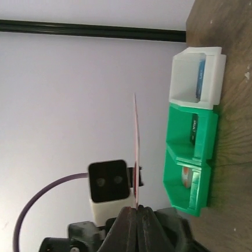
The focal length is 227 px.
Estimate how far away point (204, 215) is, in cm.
55.1
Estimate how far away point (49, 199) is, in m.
0.711
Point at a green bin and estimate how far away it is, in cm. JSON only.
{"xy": [190, 160], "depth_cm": 49.8}
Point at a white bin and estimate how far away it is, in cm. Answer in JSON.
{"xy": [196, 78], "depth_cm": 60.6}
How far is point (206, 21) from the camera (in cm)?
58.2
